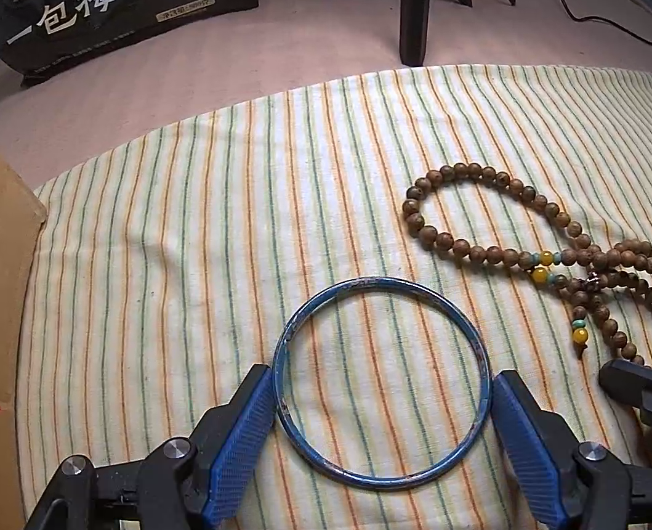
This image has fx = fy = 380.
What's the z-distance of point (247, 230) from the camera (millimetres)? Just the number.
143
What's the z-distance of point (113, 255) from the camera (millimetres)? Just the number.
143
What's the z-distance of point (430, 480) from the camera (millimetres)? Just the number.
99
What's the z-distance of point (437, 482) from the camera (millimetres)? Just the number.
98
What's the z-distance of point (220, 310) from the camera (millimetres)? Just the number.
129
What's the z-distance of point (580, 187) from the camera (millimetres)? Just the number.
145
